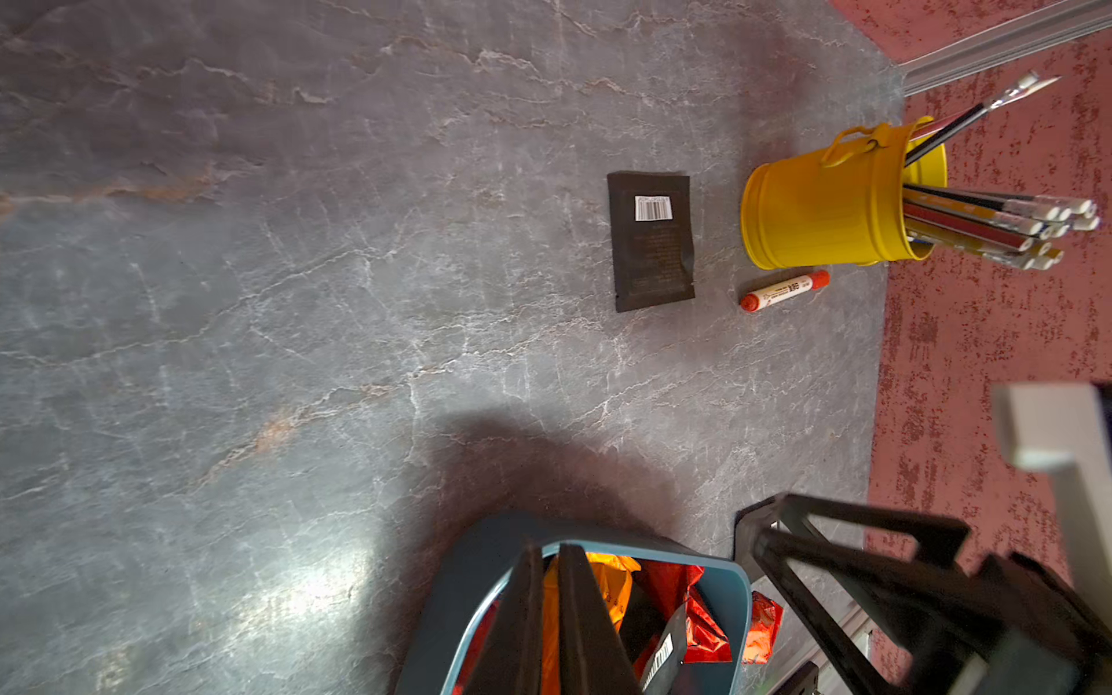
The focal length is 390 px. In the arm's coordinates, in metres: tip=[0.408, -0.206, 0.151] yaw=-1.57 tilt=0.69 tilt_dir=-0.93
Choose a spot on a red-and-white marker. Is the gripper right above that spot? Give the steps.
Red-and-white marker: pixel (786, 289)
Going straight down, the gripper lands at: (410, 427)
Error right in the image ≈ 0.351 m
Error up in the image ≈ 0.076 m
Image right, in the arm's axes = (cos(yaw), sin(yaw)) = (cos(-1.57), sin(-1.57)) = (0.001, -1.000)
Image up, in the arm's axes = (-sin(yaw), cos(yaw)) = (1.000, 0.001)
Move = error right × image right + error up × image up = 0.351 × (0.001, -1.000) + 0.076 × (1.000, 0.001) = (0.076, -0.351) m
Goal = tip + move = (0.408, -0.206) + (0.076, -0.351) = (0.484, -0.557) m
Distance to move = √(0.076² + (-0.351)²) = 0.359 m
Lined up (within 0.02 m)? 0.359 ≥ 0.02, so no
